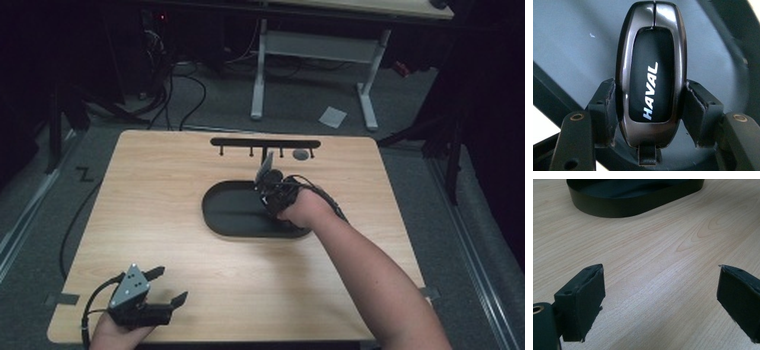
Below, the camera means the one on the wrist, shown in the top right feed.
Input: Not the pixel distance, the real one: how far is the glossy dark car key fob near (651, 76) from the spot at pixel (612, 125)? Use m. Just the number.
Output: 0.032
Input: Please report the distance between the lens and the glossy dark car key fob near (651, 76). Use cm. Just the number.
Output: 7.9
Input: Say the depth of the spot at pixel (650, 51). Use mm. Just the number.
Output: 78
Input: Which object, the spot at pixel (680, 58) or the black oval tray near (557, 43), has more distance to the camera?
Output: black oval tray near (557, 43)
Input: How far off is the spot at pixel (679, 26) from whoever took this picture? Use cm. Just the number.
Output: 7.7
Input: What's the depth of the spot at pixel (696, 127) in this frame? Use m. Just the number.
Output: 0.076
